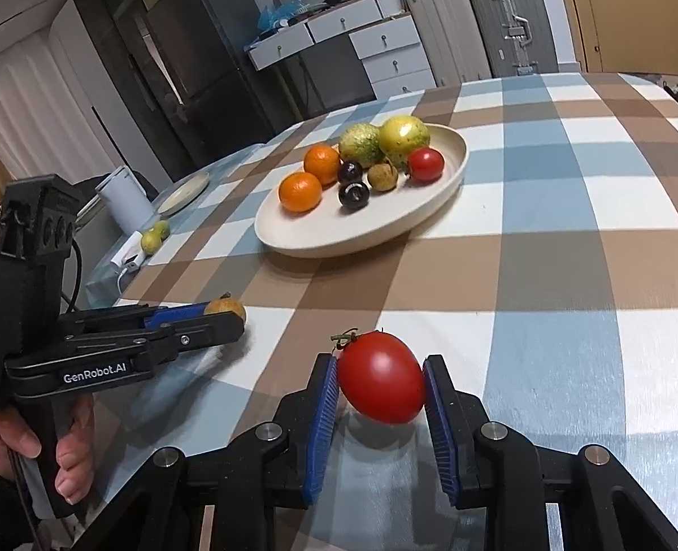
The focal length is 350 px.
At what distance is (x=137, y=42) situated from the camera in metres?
1.994

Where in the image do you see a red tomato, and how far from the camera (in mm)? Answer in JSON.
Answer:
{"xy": [381, 377], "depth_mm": 111}

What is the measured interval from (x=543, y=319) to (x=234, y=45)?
2.595 meters

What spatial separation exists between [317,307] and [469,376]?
11.7 centimetres

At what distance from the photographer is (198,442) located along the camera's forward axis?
19.2cm

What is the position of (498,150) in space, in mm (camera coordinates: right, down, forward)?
(150, -122, 292)

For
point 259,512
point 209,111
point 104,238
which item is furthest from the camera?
point 209,111

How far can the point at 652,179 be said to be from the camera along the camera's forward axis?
7.04 inches

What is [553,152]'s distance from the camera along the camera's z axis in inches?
10.05

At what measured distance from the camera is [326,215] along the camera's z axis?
320 millimetres

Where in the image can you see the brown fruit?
(224, 308)

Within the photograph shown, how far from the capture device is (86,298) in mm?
1087

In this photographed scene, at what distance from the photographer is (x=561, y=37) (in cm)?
156.6

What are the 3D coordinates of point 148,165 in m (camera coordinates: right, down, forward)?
(-1.896, -1.072, 2.928)

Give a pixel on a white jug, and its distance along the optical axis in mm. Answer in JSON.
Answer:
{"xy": [122, 199], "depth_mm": 1075}

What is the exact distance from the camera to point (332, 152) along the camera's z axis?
34.8 centimetres

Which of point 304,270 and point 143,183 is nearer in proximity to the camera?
point 304,270

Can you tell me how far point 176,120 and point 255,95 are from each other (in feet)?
2.837

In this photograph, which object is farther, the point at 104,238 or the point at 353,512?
the point at 104,238

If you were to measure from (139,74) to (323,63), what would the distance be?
159.5 cm
